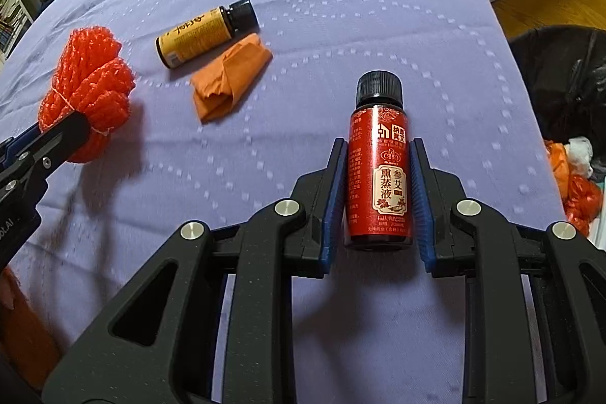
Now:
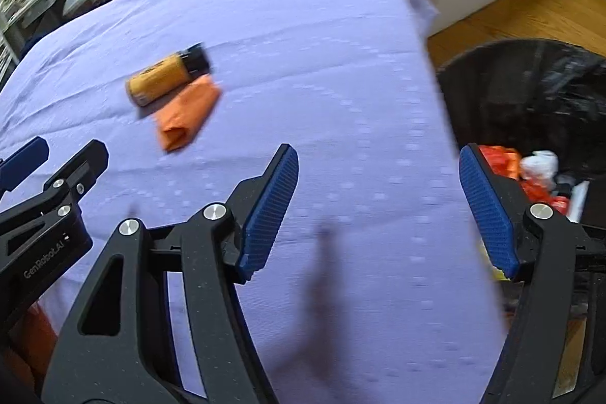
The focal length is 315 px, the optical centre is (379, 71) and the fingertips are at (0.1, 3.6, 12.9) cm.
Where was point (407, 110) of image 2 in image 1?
[495, 88]
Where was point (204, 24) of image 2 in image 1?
out of view
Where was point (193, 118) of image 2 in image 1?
[238, 83]
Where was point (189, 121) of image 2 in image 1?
[233, 87]
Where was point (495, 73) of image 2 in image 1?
[548, 59]
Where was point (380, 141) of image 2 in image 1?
[468, 121]
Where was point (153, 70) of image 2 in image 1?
[189, 26]
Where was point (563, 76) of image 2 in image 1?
out of view
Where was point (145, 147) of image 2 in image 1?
[177, 116]
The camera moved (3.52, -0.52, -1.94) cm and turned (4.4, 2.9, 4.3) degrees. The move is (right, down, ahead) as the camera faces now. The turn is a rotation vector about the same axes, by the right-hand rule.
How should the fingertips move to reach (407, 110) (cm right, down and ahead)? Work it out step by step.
Match in image 1: (495, 88)
Lens distortion: small
With the camera's turn undone = (495, 88) rotated by (-4.4, -2.9, -4.3) degrees = (480, 104)
Parallax in x = 480 − 407 = 73 px
Pixels from centre = 480 − 379 = 101 px
Depth = (focal length × move right − pixels from centre × move ahead) / parallax = (315 × 3.52 − 101 × (-1.94)) / 73 = (1108.8 − (-195.94)) / 73 = 1304.74 / 73 = 17.9 cm
Right of the camera = (x − centre x) × depth / focal length = (407 − 379) × 17.9 / 315 = 1.6 cm
Down from the camera = (y − centre y) × depth / focal length = (110 − 71) × 17.9 / 315 = 2.2 cm
From the fingertips = (right, down, depth) − fingertips = (1.6, 2.2, 17.9) − (0.1, 3.6, 12.9) = (1.5, -1.4, 5.0) cm
Would closing now pinch that exact spot? no
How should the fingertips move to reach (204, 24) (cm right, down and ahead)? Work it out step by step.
Match in image 1: out of view, so can't triangulate
Depth by eye ≈ 26.3 cm
Right of the camera ≈ -16.6 cm
Down from the camera ≈ -4.5 cm
From the fingertips = (right, down, depth) − fingertips = (-16.6, -4.5, 26.3) − (0.1, 3.6, 12.9) = (-16.7, -8.1, 13.4) cm
Would closing now pinch that exact spot? no
